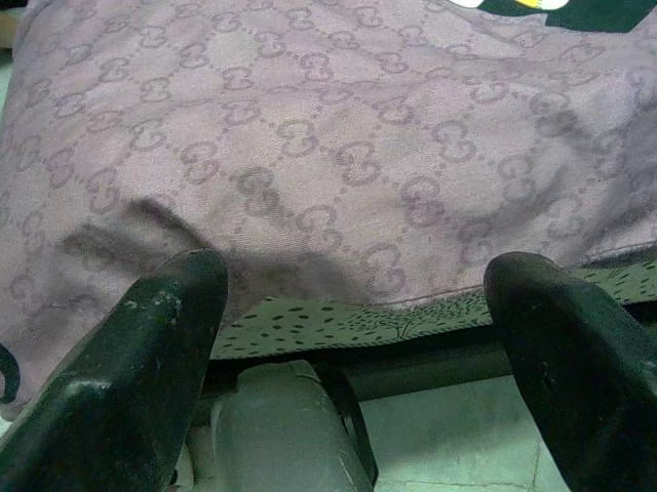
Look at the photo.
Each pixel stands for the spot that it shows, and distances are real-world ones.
spatial distance the spot at (487, 280) to the spot at (551, 440): 4.1 cm
nearer of the spot at (162, 123) and the spot at (551, 440): the spot at (551, 440)
lens-to-spot at (125, 228) distance: 13.1 cm
distance camera to the spot at (39, 121): 16.7 cm
camera depth of the spot at (42, 357): 14.7 cm
front-most of the spot at (487, 280), the spot at (451, 157): the spot at (487, 280)
